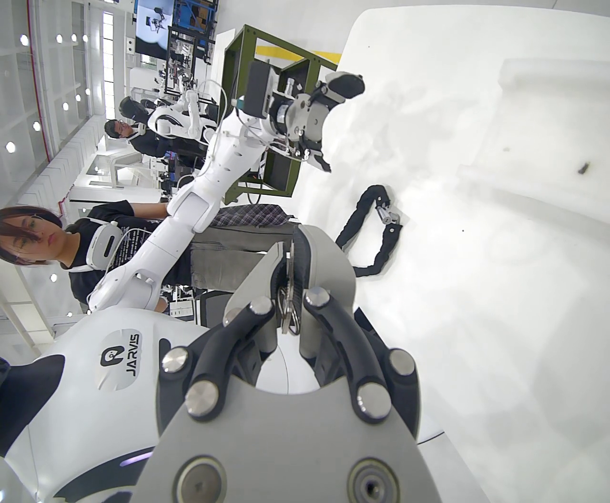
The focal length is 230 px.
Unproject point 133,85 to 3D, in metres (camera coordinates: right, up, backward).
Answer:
(-3.683, 3.688, -5.065)

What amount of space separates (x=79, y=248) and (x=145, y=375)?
64.5cm

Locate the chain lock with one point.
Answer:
(377, 227)

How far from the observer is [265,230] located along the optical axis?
102.7cm

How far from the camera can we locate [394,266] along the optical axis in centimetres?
47.7

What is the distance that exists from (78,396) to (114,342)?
0.08 m

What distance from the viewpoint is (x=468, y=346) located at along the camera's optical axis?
34.8cm

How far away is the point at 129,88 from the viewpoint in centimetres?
511.4

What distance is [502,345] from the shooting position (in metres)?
0.31

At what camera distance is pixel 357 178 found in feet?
1.87

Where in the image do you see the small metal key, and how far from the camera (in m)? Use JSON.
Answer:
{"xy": [286, 305], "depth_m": 0.115}

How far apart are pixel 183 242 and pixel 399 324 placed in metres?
0.55

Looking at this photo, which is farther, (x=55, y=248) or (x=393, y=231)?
(x=55, y=248)

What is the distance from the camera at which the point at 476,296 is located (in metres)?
0.34

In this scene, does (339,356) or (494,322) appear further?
(494,322)

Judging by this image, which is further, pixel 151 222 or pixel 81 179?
pixel 81 179

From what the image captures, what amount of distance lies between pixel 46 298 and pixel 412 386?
5771 millimetres

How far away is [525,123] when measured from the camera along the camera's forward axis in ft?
0.91

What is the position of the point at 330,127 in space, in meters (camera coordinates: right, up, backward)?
(0.111, 0.344, -0.665)
